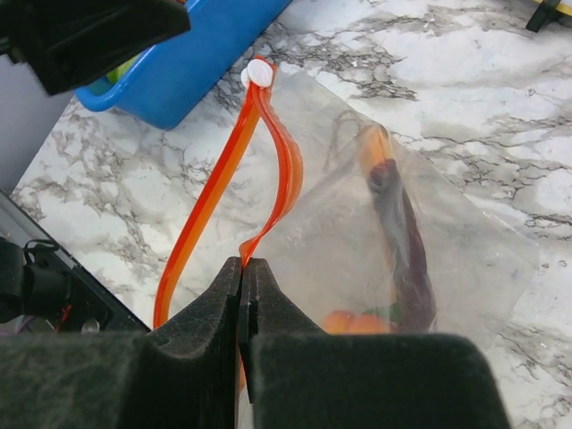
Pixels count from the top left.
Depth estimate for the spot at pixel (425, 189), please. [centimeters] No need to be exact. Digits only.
39
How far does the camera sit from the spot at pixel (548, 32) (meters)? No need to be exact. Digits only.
0.39
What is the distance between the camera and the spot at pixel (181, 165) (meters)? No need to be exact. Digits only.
0.52
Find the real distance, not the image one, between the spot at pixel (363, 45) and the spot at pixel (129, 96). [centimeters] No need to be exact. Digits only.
28
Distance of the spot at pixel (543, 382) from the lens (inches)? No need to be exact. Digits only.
12
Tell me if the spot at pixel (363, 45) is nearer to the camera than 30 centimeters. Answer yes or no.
No.
